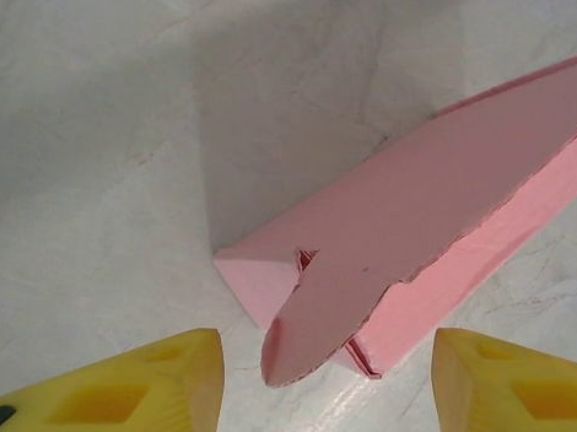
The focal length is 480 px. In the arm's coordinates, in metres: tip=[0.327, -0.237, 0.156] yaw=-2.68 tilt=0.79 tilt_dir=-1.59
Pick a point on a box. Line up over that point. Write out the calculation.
Box: pixel (465, 196)
Spot straight below the gripper: (309, 350)
Offset right in the image ≈ 0.043 m
Offset up in the image ≈ 0.035 m
Image right, in the arm's axes = (cos(yaw), sin(yaw)) = (cos(-2.68), sin(-2.68)) = (-0.895, -0.445)
Image up, in the arm's axes = (-sin(yaw), cos(yaw)) = (0.445, -0.895)
Move = offset right × image right + offset up × image up = 0.043 × (-0.895, -0.445) + 0.035 × (0.445, -0.895) = (-0.023, -0.050) m
New position = tip + move = (0.327, -0.237) + (-0.023, -0.050) = (0.304, -0.287) m
Length of the move = √((-0.023)² + (-0.050)²) = 0.055 m
Already lined up (within 0.02 m)? 0.055 ≥ 0.02, so no
